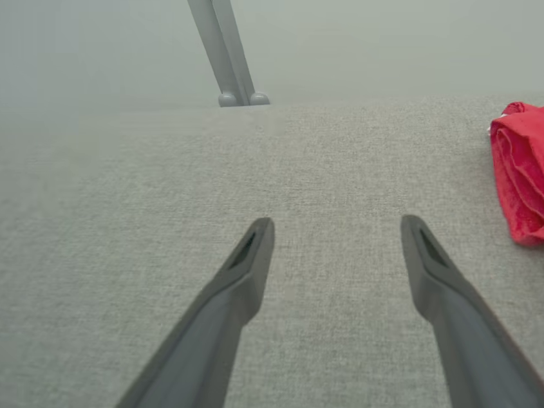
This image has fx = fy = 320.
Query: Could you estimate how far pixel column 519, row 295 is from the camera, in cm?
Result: ~13.8 cm
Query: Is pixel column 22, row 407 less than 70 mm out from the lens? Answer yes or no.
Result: no
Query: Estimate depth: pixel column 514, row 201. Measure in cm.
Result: ~17.0 cm
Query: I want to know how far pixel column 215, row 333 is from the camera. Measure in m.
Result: ~0.072 m
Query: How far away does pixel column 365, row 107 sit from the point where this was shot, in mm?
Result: ~297 mm
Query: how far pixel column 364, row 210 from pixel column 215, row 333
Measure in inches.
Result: ~5.7 in
